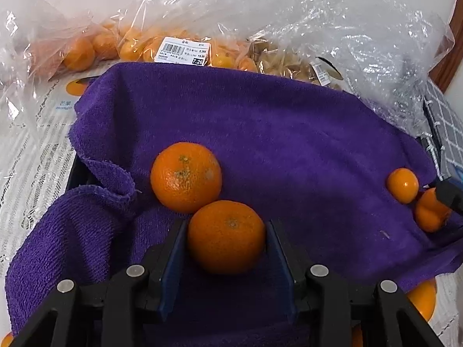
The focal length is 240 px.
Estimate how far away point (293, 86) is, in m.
0.23
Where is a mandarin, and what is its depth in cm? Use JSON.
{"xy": [226, 237], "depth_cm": 10.3}
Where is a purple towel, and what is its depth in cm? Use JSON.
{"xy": [270, 128], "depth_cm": 21.6}
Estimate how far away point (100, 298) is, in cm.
6.3
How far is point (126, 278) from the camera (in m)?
0.07
